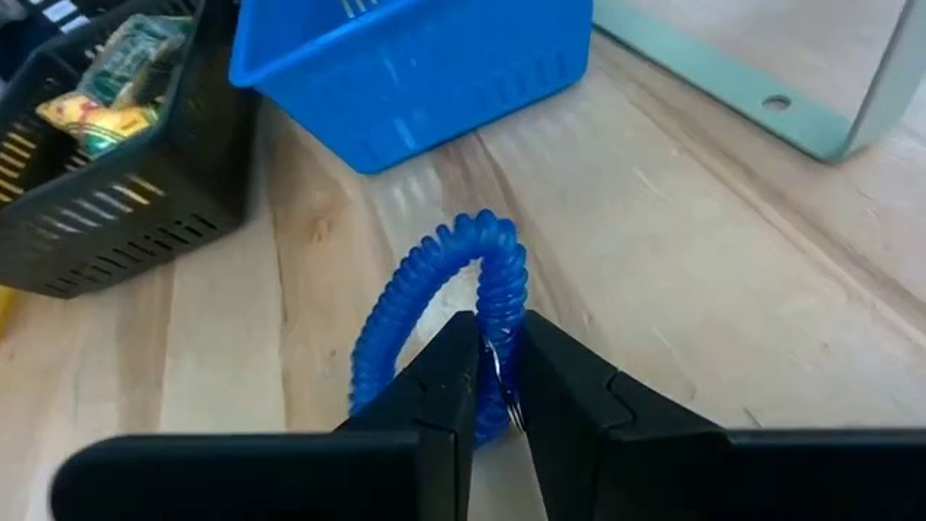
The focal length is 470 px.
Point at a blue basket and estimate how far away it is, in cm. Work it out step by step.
Location: (391, 73)
Opposite edges: (256, 86), (565, 86)
Apparent span = 565 - 256 = 309 px
Actual span ≈ 9.8 cm
Distance from the camera = focal length × actual span / apparent span = 470 × 9.8 / 309 = 14.9 cm
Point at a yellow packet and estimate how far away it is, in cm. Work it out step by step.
Location: (102, 128)
Opposite edges: (89, 155), (99, 105)
Apparent span = √((99 - 89)² + (155 - 105)²) = 51 px
Actual span ≈ 2.0 cm
Distance from the camera = focal length × actual span / apparent span = 470 × 2.0 / 51 = 18.4 cm
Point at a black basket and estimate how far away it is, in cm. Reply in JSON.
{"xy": [123, 210], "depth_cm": 15.7}
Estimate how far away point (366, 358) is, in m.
0.104
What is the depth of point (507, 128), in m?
0.166
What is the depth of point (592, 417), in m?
0.063
